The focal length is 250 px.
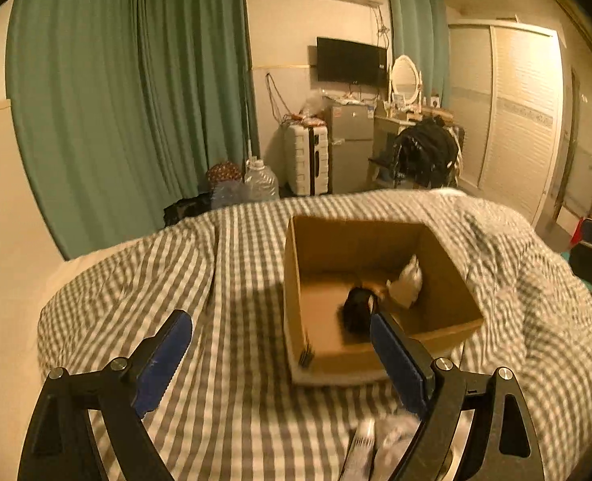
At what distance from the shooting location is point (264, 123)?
202.3 cm

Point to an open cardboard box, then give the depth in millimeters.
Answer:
[442, 252], 309 millimeters

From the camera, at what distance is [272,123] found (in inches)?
79.97

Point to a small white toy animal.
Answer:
(406,283)

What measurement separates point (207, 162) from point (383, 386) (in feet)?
7.549

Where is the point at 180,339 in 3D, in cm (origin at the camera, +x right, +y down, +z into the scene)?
(-4.9, 4.2, 9.2)

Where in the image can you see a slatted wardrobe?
[519, 132]

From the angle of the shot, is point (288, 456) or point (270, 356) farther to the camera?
point (270, 356)

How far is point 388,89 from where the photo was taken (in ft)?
6.498

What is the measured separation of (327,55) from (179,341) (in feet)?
7.761

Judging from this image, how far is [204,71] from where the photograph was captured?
5.415 ft

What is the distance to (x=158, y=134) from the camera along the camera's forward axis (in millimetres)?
1719

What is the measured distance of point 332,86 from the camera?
1935 millimetres

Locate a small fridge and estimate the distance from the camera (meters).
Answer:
(350, 148), 1.933 meters

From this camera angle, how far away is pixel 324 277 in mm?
381

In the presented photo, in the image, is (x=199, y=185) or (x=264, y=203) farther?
(x=199, y=185)

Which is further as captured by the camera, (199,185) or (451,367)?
(199,185)

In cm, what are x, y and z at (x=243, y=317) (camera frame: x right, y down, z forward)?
(-7.1, 10.5, 31.9)

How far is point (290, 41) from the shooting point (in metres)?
1.638

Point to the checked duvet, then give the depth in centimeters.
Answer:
(230, 393), 22.2 centimeters

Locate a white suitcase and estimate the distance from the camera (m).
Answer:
(308, 160), 1.864 m

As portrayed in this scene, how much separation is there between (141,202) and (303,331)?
152.7 cm

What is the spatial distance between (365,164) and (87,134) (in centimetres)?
204.1
